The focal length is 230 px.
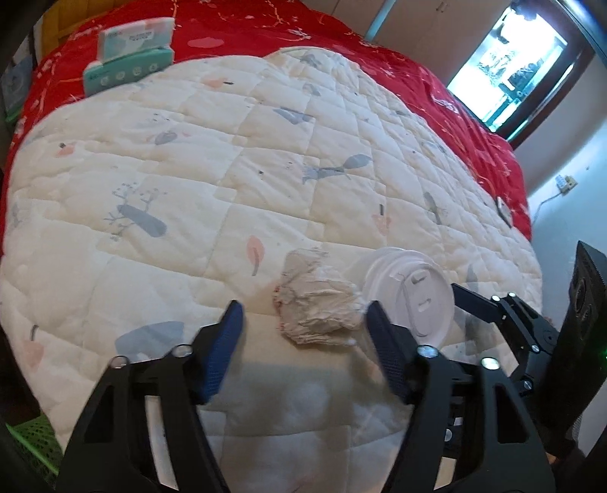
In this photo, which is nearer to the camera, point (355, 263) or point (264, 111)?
point (355, 263)

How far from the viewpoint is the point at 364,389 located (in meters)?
0.133

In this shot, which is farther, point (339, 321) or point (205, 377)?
point (339, 321)

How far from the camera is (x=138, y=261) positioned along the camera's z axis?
0.115 m

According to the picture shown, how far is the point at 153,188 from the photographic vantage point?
0.474 ft

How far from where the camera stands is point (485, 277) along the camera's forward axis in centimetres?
21.8

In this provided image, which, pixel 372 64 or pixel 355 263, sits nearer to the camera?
pixel 355 263

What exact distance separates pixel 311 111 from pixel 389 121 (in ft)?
0.599

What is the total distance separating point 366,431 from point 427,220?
0.729 feet

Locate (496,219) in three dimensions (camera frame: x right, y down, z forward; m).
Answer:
(0.379, -0.051, 0.348)

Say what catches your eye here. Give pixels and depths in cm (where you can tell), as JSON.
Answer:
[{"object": "green mesh basket", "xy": [34, 447]}, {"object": "round white plastic lid", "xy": [411, 292], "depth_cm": 14.7}, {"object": "crumpled white paper wad", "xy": [318, 303], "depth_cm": 11.8}, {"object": "white quilt", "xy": [227, 170], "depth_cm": 18.1}]

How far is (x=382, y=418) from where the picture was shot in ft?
0.404

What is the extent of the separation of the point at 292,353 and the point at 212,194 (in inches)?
4.93

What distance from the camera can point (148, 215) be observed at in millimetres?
133

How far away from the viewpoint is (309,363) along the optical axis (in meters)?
0.130

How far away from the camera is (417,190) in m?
0.265

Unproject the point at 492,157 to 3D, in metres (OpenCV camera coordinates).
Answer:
(0.658, -0.309, 0.584)

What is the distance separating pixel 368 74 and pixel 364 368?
740 millimetres
